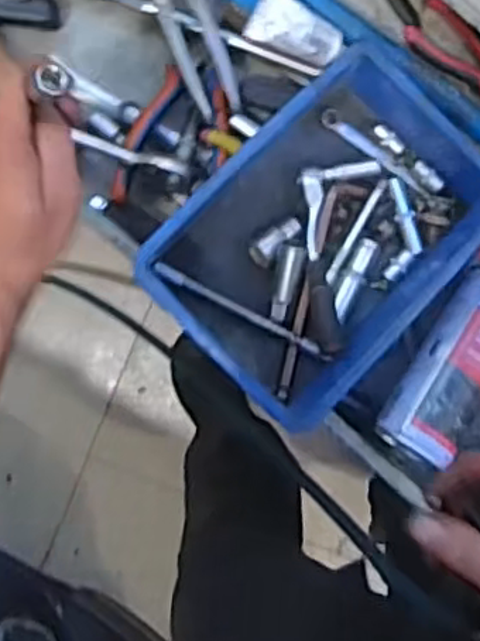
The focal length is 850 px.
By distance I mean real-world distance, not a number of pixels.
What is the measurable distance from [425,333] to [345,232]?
11.0 cm

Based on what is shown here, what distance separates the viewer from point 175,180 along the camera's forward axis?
669 mm

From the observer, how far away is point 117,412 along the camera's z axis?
4.719 ft

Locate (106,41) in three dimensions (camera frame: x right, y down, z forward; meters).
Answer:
(-0.115, -0.239, 0.710)

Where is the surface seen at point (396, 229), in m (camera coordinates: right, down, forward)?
(0.127, -0.074, 0.678)

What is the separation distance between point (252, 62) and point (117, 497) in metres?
0.91

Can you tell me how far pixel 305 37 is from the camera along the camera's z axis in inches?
25.90

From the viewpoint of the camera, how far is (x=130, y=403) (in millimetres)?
1434

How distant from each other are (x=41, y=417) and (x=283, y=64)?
0.89 m

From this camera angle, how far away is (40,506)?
4.726 ft

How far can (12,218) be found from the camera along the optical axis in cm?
45.0

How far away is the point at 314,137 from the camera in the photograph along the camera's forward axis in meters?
0.68

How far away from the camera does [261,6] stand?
2.106 feet

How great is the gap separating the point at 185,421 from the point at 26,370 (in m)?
0.27

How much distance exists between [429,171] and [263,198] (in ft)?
0.45

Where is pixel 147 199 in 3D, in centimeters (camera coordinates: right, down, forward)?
(-7.7, -10.2, 71.1)

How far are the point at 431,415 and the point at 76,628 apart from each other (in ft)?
1.94

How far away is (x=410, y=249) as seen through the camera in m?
0.67
